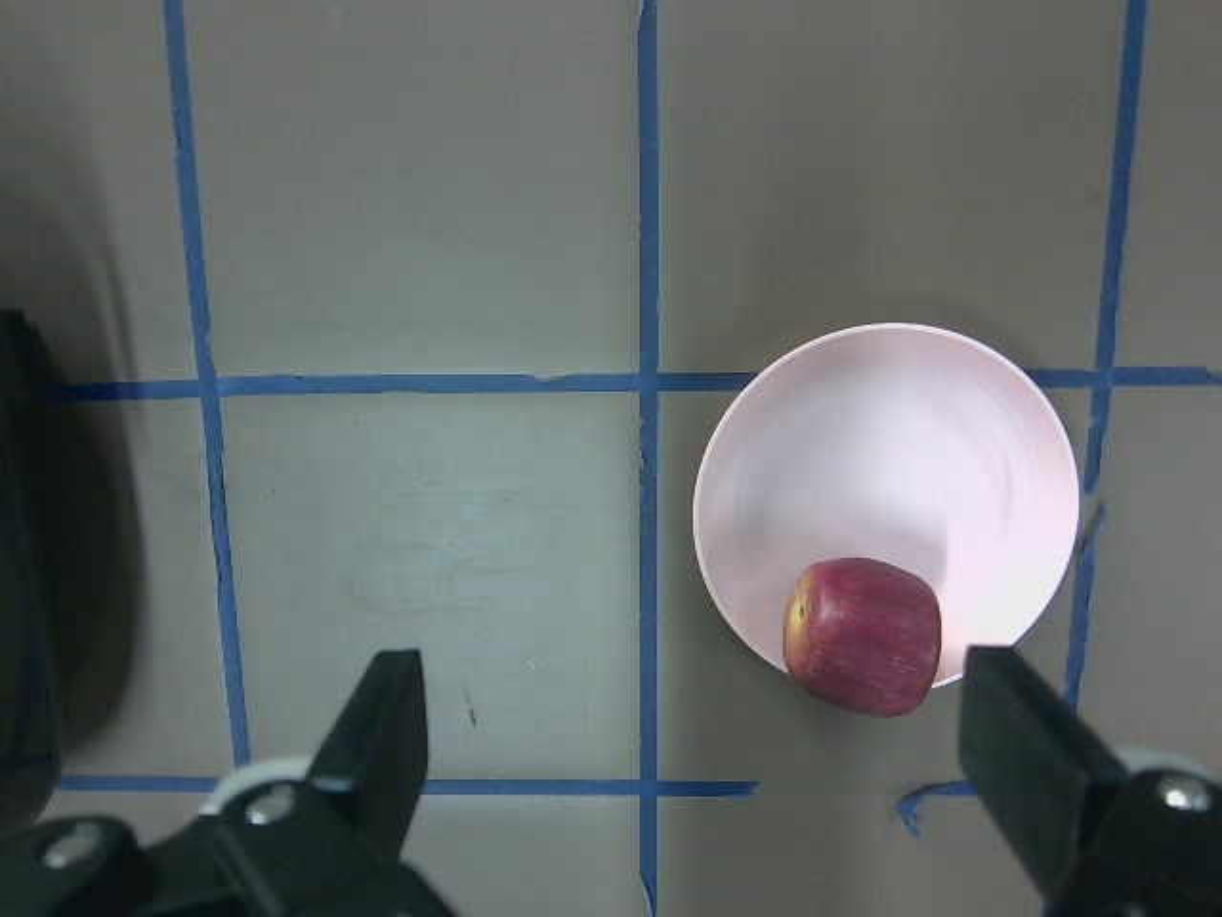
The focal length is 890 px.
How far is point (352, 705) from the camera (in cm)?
12.4
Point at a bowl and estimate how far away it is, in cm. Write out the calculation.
Location: (898, 444)
Edge pixels: (697, 482), (1075, 519)
Size in the image = sqrt((1075 - 697)^2 + (519 - 482)^2) = 380 px
Physical size: about 19.5 cm
Distance from the camera = focal length * physical size / size in the image = 890 * 19.5 / 380 = 45.7 cm
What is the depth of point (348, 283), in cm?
47.0
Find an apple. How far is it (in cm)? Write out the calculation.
Location: (863, 619)
Edge pixels: (786, 609), (938, 660)
Size in the image = sqrt((938 - 786)^2 + (660 - 609)^2) = 160 px
Physical size: about 7.7 cm
Distance from the camera = focal length * physical size / size in the image = 890 * 7.7 / 160 = 42.8 cm
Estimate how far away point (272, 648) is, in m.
0.509
